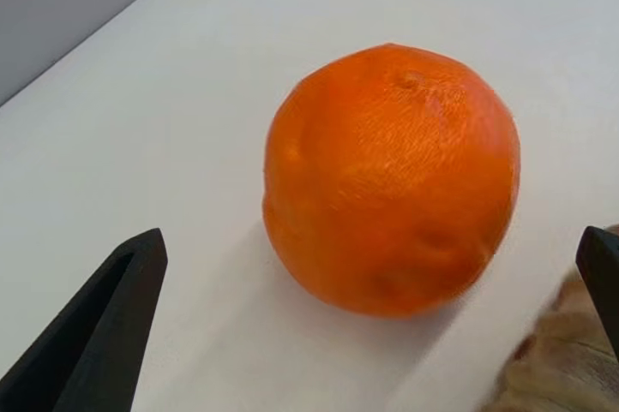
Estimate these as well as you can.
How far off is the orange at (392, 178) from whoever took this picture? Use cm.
Roughly 13.2 centimetres

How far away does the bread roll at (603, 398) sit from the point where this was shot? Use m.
Roughly 0.142 metres

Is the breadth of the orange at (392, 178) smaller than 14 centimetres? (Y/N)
Y

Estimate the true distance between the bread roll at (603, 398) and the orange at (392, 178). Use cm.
Roughly 7.9 centimetres

